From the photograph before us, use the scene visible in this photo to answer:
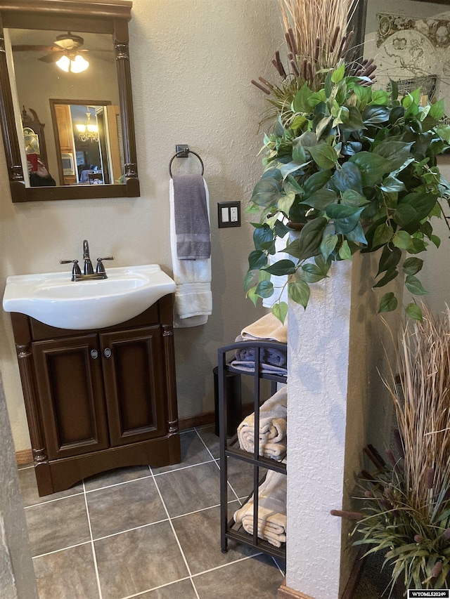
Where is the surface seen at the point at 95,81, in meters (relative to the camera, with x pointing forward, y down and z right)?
(1.94, -0.92, -0.55)

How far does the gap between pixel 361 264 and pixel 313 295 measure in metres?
0.14

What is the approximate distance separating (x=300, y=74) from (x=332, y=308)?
99 centimetres

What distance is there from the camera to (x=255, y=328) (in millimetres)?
1459

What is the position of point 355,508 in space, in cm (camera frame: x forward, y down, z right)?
(131, 60, 37)

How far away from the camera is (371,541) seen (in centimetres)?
119

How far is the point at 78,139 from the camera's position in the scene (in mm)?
1959

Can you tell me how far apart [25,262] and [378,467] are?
1613 millimetres

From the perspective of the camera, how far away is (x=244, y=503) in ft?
5.67

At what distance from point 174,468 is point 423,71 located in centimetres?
238

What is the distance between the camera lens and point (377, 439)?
147 cm

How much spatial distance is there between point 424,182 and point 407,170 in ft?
0.18

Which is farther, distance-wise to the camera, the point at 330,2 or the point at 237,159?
the point at 237,159

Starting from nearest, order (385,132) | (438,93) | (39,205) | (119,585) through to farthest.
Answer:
1. (385,132)
2. (119,585)
3. (39,205)
4. (438,93)

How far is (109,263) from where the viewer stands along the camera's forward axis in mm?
2127

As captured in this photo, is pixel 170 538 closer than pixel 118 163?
Yes

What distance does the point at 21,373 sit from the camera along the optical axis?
1813mm

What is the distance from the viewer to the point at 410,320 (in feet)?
5.21

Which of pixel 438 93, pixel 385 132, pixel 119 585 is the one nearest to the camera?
pixel 385 132

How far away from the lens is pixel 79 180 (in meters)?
2.00

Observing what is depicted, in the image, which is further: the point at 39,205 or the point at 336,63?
the point at 39,205

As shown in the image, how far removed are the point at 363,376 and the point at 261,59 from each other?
5.43ft

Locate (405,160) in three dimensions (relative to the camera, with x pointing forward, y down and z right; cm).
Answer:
(94, -28, 37)
